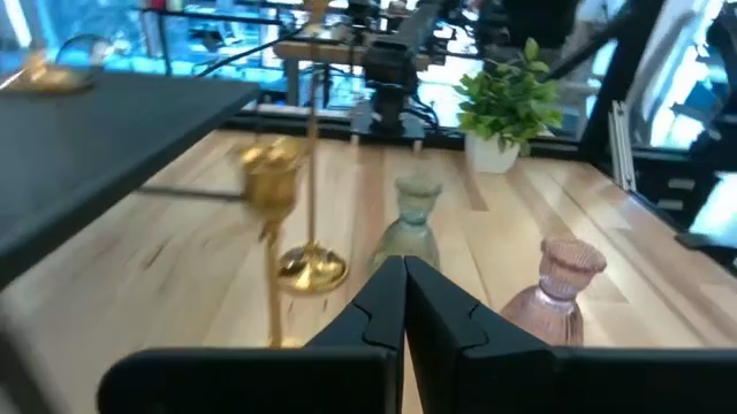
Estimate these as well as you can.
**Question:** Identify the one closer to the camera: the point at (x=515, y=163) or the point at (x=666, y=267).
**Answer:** The point at (x=666, y=267).

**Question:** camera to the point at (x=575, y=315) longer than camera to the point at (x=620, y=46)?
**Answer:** Nope.

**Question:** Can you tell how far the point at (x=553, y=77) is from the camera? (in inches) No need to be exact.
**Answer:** 24 inches.

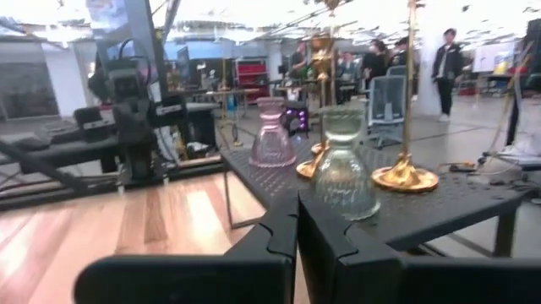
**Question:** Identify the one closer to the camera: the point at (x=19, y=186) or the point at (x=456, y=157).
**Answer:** The point at (x=19, y=186).

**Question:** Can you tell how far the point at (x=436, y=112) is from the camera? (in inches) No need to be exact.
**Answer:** 180 inches.

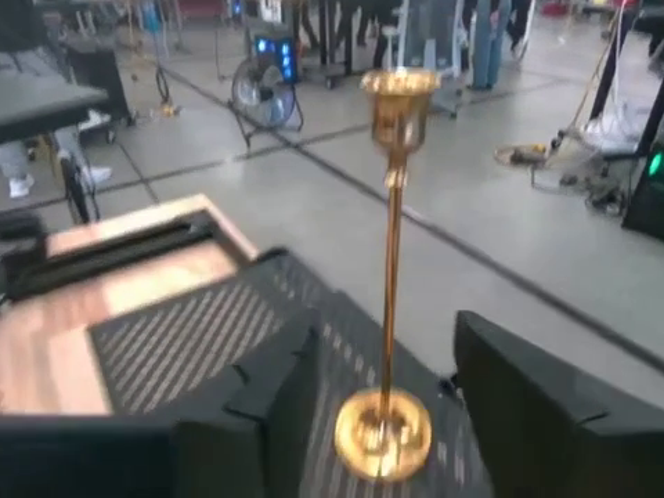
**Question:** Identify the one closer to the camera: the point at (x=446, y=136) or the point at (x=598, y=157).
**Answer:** The point at (x=598, y=157).

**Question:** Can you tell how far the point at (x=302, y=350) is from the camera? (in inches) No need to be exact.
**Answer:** 3 inches.

